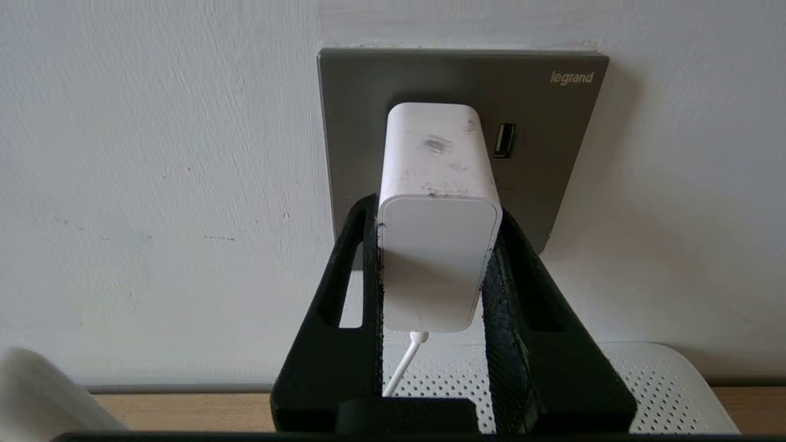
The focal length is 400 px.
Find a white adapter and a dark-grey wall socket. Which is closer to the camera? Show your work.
White adapter: pixel (438, 202), depth: about 9.1 cm
Dark-grey wall socket: pixel (552, 135), depth: about 13.0 cm
Compare the depths: 9.1 < 13.0
Closer to the camera: white adapter
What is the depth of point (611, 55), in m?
0.122
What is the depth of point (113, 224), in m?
0.165
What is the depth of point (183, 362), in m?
0.228
